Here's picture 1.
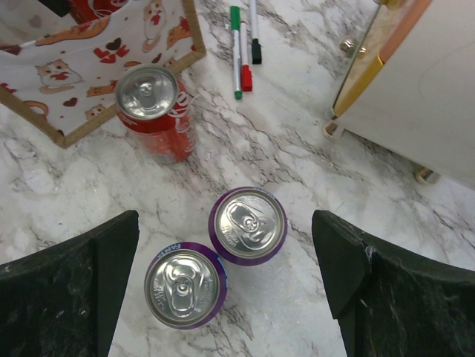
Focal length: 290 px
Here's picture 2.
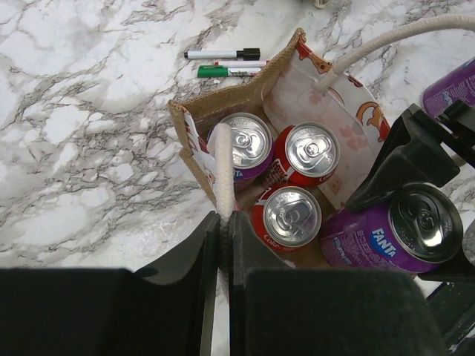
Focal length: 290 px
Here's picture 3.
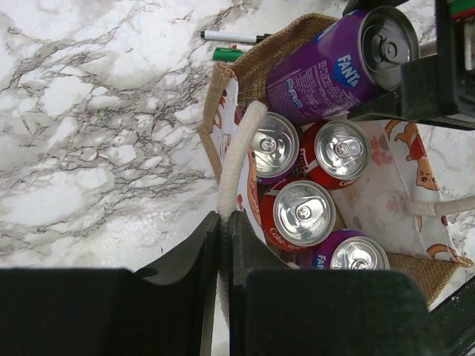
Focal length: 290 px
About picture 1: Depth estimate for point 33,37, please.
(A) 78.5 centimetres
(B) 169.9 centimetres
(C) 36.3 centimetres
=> C
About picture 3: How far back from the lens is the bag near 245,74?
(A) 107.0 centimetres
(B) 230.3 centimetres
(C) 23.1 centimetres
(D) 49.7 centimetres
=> C
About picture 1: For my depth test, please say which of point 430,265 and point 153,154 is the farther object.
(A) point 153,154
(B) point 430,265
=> A
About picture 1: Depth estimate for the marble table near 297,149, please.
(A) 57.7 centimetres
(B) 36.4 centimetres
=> B
